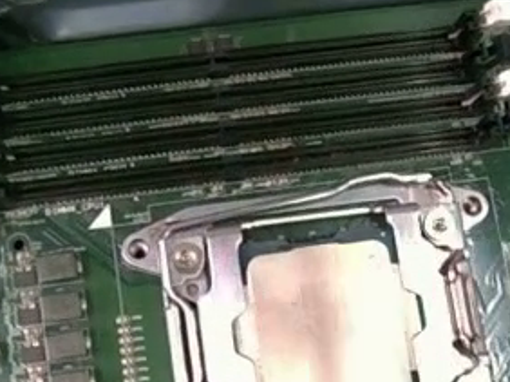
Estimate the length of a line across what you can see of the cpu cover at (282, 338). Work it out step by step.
True size ≈ 8.3 cm
Edge pixels: (172, 359), (476, 303)
Apparent size = sqrt((476 - 172)^2 + (359 - 303)^2) = 309 px
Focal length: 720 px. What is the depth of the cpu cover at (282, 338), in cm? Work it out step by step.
Depth = focal length * true size / apparent size = 720 * 8.3 / 309 = 19.3 cm
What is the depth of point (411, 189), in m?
0.199
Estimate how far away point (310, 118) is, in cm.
20.1
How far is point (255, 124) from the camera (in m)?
0.200
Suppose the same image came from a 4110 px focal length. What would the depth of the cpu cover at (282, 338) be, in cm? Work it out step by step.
Depth = focal length * true size / apparent size = 4110 * 8.3 / 309 = 110.4 cm
